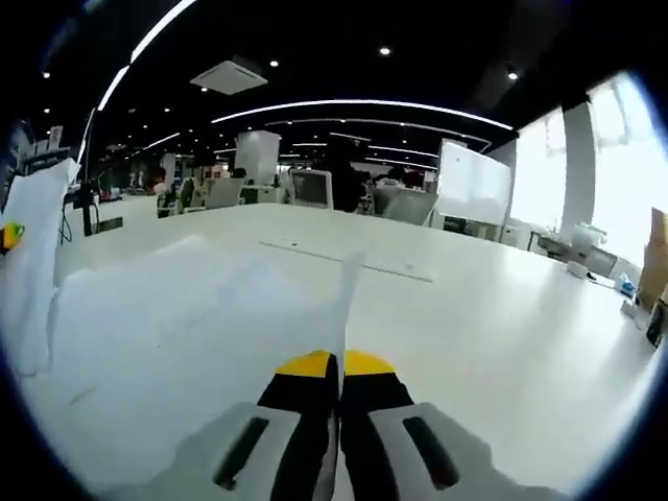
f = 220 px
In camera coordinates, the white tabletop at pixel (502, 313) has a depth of 20.7 centimeters.
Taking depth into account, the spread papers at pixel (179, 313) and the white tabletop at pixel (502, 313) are 35.3 centimeters apart.
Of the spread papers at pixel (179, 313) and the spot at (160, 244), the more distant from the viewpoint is the spot at (160, 244).
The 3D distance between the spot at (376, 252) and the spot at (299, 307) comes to 23.8 centimeters.
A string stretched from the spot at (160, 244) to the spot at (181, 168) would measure 599.9 centimeters.
